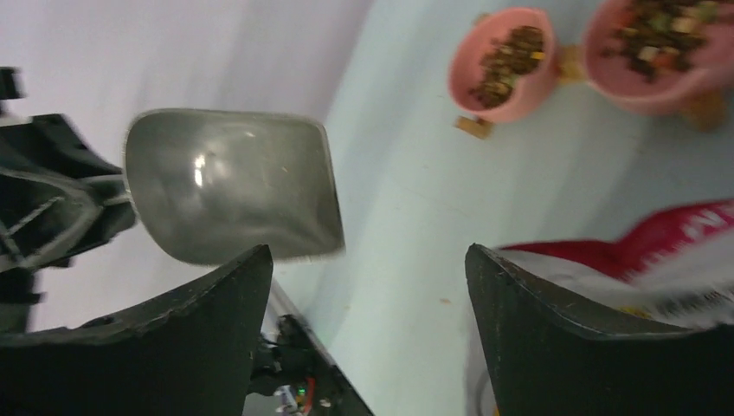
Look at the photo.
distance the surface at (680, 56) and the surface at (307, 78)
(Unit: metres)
0.610 m.

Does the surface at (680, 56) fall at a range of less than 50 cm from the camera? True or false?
True.

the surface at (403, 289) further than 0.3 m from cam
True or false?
True.

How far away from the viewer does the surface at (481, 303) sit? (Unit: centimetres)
13.0 cm.

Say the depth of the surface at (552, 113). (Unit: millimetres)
420 mm.

